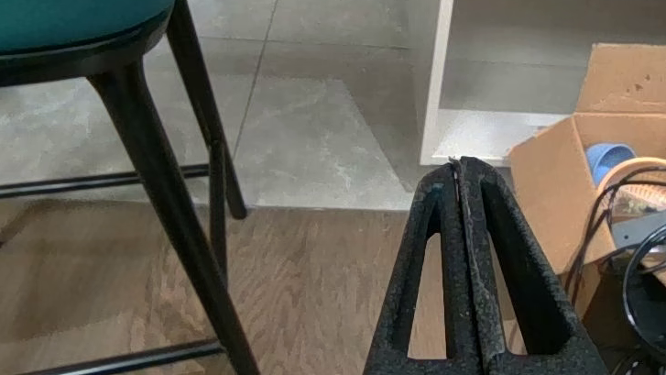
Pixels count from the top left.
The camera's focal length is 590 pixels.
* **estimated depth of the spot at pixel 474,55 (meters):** 1.3
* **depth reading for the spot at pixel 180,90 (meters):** 1.4
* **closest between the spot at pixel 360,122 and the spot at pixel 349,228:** spot at pixel 349,228
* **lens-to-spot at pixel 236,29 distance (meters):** 1.6
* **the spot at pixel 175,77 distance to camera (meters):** 1.4
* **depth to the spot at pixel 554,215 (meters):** 0.8
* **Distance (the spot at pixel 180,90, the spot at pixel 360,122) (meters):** 0.4
